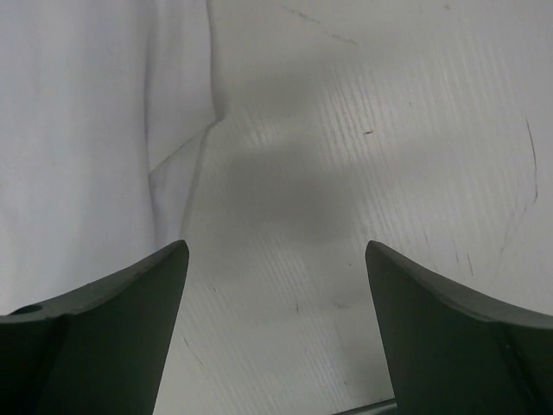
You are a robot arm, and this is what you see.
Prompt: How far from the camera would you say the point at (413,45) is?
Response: 7.2 inches

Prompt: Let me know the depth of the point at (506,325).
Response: 2.4 inches

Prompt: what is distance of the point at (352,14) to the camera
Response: 7.2 inches

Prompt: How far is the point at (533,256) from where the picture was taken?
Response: 8.1 inches

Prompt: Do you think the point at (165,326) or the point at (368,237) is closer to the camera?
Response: The point at (165,326)

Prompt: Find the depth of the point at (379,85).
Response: 7.5 inches

